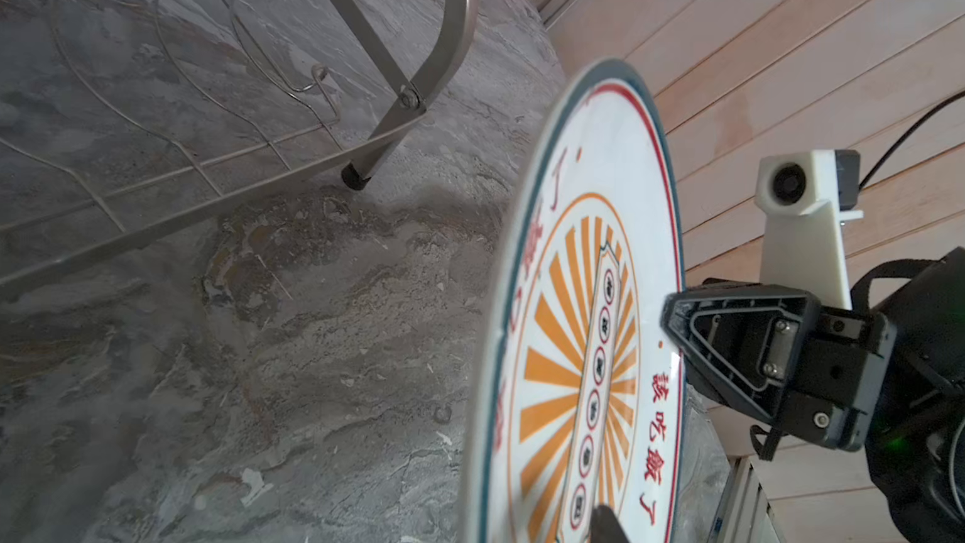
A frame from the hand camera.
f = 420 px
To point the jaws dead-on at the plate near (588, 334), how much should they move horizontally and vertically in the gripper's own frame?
I'd say 12 mm to the right and 26 mm up.
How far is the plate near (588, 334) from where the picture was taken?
Depth: 113 mm.
